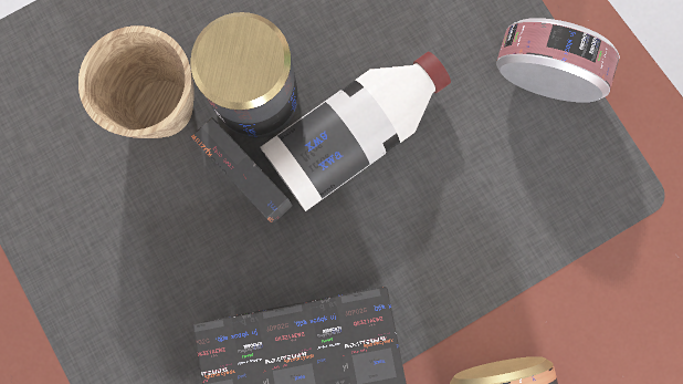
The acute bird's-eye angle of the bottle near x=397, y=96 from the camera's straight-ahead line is 49°.
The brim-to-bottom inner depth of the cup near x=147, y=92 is 88mm.
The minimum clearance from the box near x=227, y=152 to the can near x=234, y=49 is 5mm.
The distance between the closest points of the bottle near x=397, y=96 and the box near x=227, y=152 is 5mm.
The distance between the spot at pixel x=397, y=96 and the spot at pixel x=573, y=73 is 124mm.
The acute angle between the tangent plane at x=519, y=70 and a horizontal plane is 90°.
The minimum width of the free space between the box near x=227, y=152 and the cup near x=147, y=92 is 13mm.
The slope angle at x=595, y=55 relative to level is 25°.
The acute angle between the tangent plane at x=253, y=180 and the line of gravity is 90°.
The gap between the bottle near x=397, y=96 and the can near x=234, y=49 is 6mm.
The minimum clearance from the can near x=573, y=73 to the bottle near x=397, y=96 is 37mm.
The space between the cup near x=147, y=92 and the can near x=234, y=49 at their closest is 4mm.
